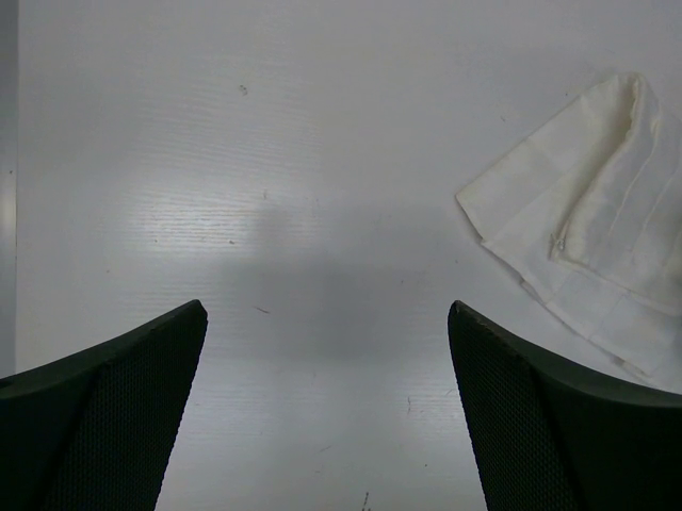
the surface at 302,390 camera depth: 336 mm
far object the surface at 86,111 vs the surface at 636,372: the surface at 636,372
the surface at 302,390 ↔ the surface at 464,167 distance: 225 mm
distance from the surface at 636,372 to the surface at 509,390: 390 mm
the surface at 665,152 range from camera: 379 mm
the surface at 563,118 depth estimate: 359 mm
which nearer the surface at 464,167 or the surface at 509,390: the surface at 509,390
